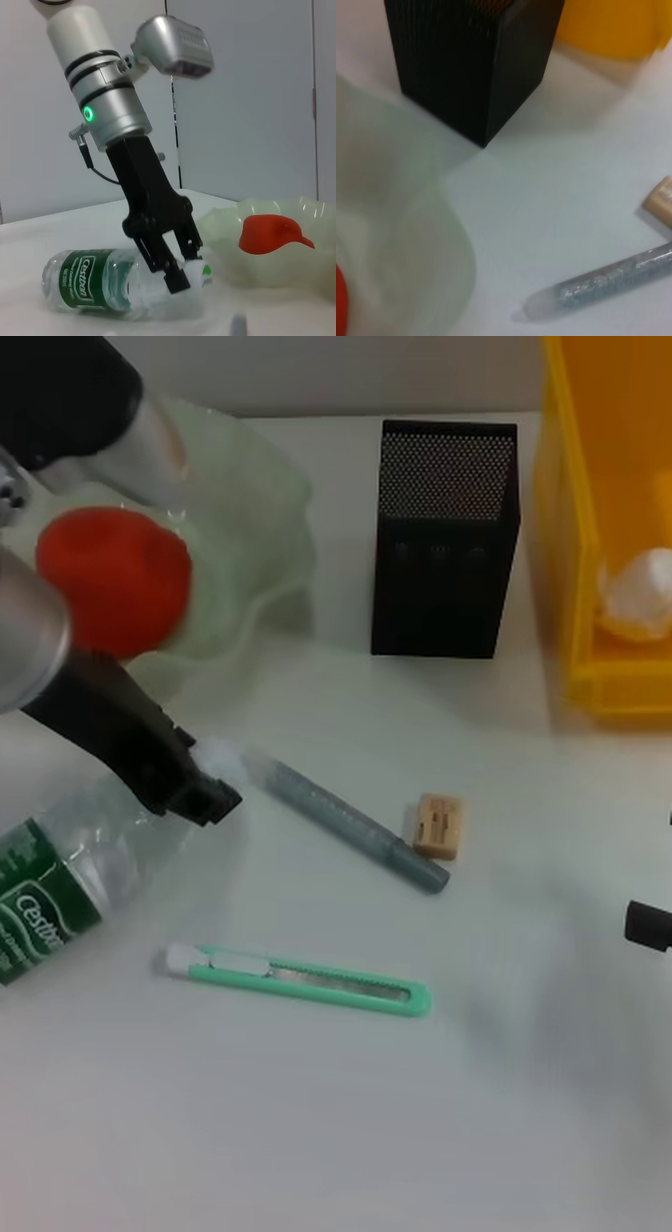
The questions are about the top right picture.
- depth to the spot at pixel (456, 77): 23.0 cm.
- deeper of the spot at pixel (370, 59) and the pen holder at (470, 63): The spot at pixel (370, 59).
- range offset the spot at pixel (588, 101) behind the glue at (624, 272): 6.6 cm.
- the spot at pixel (667, 230) z-depth: 26.4 cm.
- camera range to the spot at pixel (371, 180): 24.9 cm.
- distance from camera to the spot at pixel (366, 140): 23.8 cm.
- estimated depth of the spot at pixel (436, 190): 25.3 cm.
